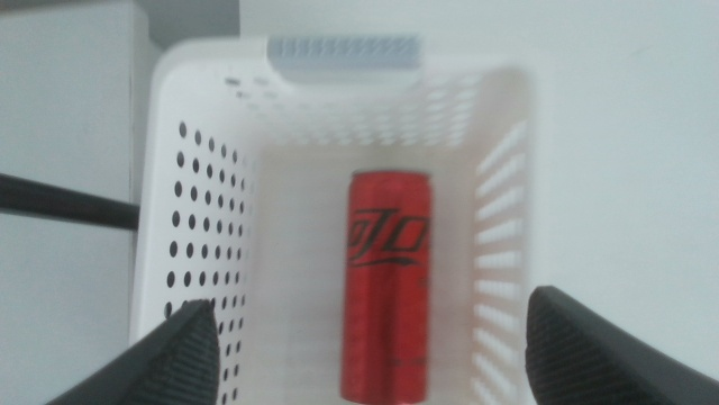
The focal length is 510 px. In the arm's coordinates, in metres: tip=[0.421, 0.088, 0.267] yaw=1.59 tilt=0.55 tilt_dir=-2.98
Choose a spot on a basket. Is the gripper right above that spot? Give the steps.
Basket: at (202, 225)
Spot straight below the gripper: (396, 311)
Error right in the image: about -0.109 m
Error up in the image: about 0.051 m
Image right, in the arm's axes = (cos(yaw), sin(yaw)) = (cos(1.59), sin(1.59)) = (-0.019, 1.000)
Image up, in the arm's axes = (-sin(yaw), cos(yaw)) = (-1.000, -0.019)
Move = error right * image right + error up * image up = -0.109 * (-0.019, 1.000) + 0.051 * (-1.000, -0.019) = (-0.049, -0.110) m
Goal = tip + move = (0.421, 0.088) + (-0.049, -0.110) = (0.372, -0.022) m
Distance to move = sqrt((-0.049)^2 + (-0.110)^2) = 0.120 m
Lined up (within 0.02 m)? 0.120 >= 0.02, so no
